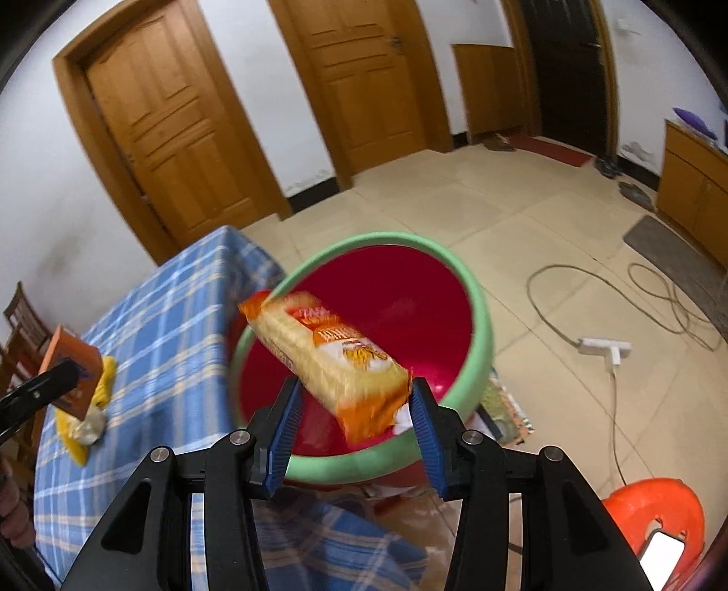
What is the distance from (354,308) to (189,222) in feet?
6.281

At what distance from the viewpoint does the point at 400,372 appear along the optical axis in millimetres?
114

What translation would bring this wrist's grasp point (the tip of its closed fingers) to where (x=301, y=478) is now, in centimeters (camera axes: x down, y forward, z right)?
(6.8, 2.1, -3.6)

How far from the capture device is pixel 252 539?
1.69 inches

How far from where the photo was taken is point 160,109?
1.098 m

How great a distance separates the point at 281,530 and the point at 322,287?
262mm

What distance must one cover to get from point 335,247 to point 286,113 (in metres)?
1.525

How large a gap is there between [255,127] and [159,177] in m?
0.793

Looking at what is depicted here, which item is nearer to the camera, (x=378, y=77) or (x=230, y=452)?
(x=230, y=452)

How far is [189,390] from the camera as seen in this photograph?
20.2cm

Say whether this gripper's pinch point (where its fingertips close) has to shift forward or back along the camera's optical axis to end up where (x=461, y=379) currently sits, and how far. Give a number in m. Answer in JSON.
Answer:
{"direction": "forward", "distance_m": 0.029}

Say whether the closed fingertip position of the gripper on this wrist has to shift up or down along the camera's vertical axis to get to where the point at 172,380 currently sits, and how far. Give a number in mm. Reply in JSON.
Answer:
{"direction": "down", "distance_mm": 29}

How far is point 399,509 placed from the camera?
494mm

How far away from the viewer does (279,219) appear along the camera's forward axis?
1743 millimetres

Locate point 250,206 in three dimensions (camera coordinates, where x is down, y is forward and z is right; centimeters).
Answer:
(-73.4, 177.8, -75.9)

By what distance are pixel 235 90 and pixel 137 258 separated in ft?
4.032

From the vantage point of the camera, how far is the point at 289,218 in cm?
173.0

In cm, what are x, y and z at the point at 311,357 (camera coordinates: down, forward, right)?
(1.8, 10.9, -1.8)

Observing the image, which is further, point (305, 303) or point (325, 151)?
point (325, 151)

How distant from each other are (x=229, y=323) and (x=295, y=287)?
0.088 meters

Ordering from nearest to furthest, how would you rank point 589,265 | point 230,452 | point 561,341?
point 230,452 → point 561,341 → point 589,265

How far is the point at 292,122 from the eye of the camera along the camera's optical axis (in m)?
1.358

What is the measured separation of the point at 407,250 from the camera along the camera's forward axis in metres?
0.276

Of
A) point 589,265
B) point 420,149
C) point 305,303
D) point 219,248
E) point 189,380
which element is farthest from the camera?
point 420,149

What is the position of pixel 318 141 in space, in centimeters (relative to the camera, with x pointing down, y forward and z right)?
(-104.6, 149.8, -24.6)

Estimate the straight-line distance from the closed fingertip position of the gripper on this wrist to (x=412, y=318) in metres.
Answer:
0.232
